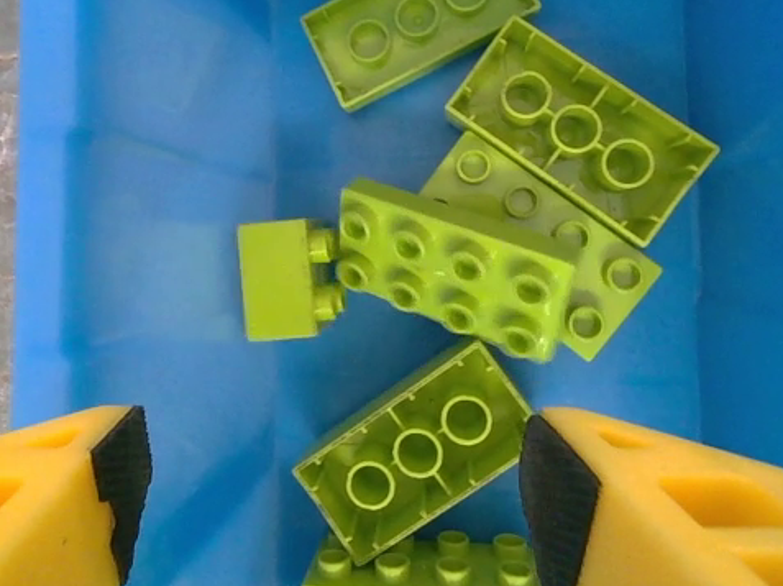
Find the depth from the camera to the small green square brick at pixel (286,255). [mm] Somewhere near 174 mm.
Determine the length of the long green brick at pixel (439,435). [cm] It measures roughly 6.2 cm.
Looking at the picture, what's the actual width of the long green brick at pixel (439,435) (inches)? It's about 1.3 in across.
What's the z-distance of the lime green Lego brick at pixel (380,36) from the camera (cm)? I'd say 19.2 cm.
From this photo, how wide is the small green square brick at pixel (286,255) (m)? Close to 0.024 m.
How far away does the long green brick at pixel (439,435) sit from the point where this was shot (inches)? Roughly 6.8 in.
